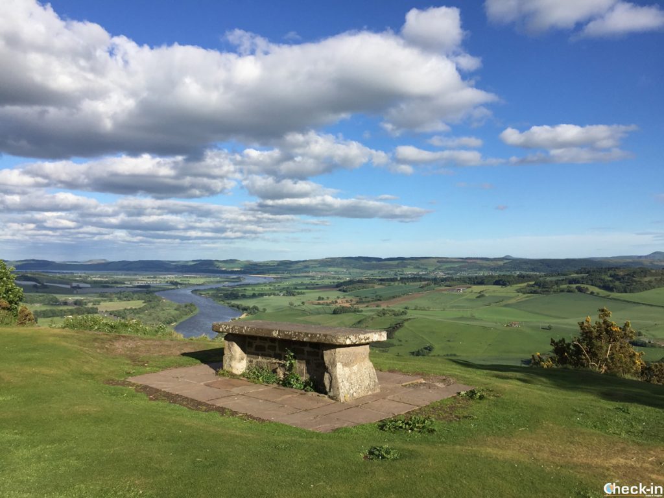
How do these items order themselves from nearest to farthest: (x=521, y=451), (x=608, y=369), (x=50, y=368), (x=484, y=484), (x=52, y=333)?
1. (x=484, y=484)
2. (x=521, y=451)
3. (x=50, y=368)
4. (x=52, y=333)
5. (x=608, y=369)

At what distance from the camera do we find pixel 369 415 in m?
8.65

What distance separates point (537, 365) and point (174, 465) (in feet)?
69.7

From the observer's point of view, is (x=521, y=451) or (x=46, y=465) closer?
(x=46, y=465)

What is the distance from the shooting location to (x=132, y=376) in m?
11.8

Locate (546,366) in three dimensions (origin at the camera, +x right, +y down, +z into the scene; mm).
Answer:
(9732, 5299, 20156)

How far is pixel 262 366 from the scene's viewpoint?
39.2 ft

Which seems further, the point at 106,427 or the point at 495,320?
the point at 495,320

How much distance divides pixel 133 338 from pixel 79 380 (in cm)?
659

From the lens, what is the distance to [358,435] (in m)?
7.46

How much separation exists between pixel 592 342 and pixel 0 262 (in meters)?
28.1

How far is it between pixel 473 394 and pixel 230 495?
6.94m

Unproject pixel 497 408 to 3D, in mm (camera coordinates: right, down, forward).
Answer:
(3394, 3287, 9156)

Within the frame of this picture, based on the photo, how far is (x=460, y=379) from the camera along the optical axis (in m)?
11.9

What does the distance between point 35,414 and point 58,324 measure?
66.4 ft

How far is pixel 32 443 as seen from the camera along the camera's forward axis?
6.29m

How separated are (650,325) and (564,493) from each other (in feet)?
214

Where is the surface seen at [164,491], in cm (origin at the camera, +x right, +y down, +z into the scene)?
(-182, 264, 484)

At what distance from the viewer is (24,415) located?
7480 mm

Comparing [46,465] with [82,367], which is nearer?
[46,465]

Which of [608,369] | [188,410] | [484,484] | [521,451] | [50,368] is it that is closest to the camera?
[484,484]

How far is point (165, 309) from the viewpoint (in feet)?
251

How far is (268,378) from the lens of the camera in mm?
11430
